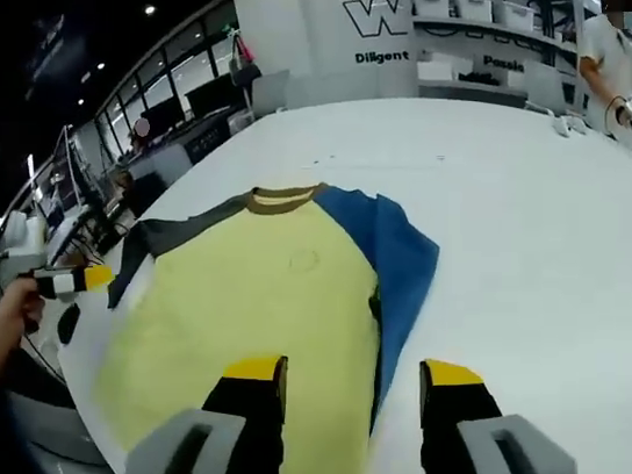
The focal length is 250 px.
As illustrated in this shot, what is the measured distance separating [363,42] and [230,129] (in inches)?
61.43

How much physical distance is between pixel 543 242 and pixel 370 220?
8.43 inches

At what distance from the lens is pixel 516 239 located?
205 mm

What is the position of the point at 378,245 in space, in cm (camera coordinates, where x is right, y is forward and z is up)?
(5.8, 22.2, -0.8)

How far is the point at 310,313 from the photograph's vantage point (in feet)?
0.68

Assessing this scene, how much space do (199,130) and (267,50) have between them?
41.76 inches

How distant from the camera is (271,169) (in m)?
0.49

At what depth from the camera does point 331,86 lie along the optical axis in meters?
0.95

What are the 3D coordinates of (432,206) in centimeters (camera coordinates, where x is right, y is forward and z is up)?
(14.5, 28.1, 4.0)

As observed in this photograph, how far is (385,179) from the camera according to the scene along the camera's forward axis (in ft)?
1.16

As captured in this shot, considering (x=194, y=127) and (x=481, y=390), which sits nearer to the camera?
(x=481, y=390)

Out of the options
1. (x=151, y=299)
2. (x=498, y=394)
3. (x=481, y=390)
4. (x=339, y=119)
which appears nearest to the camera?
(x=481, y=390)

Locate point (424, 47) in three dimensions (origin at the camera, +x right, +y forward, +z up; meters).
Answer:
(0.955, 1.659, 1.868)

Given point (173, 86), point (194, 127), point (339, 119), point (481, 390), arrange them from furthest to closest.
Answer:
point (173, 86)
point (194, 127)
point (339, 119)
point (481, 390)

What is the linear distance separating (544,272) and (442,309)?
4.98 inches

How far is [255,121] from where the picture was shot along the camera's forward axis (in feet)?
7.28

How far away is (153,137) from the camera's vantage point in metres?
2.17

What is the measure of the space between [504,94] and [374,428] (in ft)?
8.31

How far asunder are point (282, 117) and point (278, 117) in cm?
4.3

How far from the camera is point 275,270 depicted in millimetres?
260

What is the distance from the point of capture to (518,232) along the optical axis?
8.29 inches

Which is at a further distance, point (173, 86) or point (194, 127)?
point (173, 86)

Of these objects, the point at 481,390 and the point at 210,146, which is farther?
the point at 210,146
